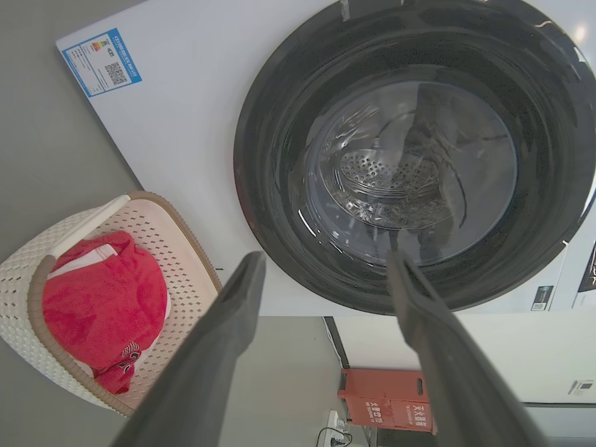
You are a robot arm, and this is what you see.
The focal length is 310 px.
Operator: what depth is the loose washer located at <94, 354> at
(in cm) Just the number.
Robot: not in view
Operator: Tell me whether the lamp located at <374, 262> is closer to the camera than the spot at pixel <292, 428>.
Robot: not in view
Operator: Does the photo show a red box?
Robot: yes
